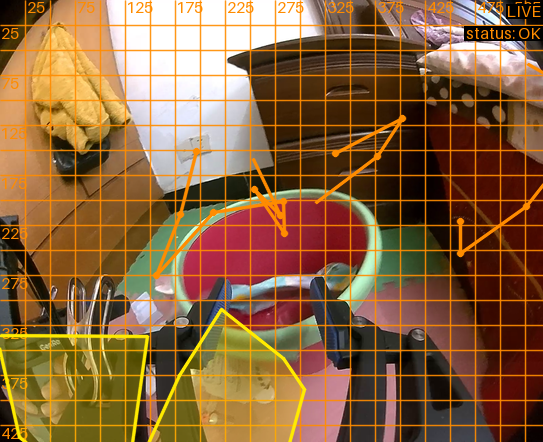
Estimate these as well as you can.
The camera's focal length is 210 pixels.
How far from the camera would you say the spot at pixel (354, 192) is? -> Approx. 500 millimeters
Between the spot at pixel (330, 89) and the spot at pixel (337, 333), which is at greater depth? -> The spot at pixel (330, 89)
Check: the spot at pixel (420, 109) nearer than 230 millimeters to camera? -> No
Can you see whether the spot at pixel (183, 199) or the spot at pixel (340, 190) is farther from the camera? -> The spot at pixel (183, 199)
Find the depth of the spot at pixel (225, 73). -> Approx. 637 millimeters
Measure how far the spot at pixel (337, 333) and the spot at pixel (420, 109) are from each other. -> Approx. 532 millimeters
